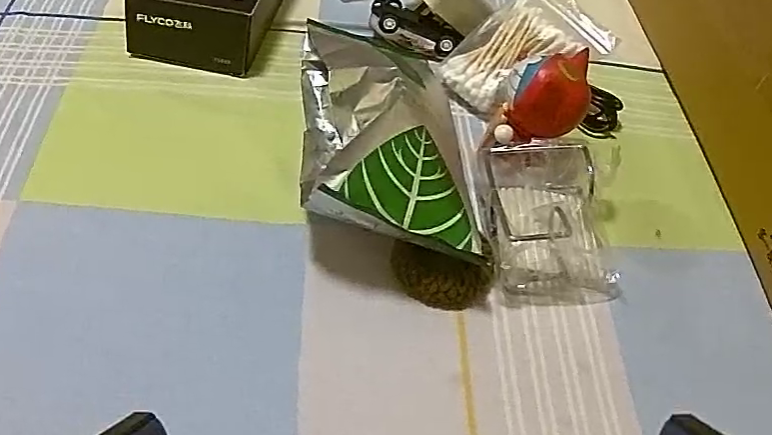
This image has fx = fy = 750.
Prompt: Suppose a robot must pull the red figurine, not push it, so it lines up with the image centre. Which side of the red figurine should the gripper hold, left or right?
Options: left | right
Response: left

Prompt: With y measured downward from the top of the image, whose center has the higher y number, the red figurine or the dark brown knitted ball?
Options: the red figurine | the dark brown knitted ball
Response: the dark brown knitted ball

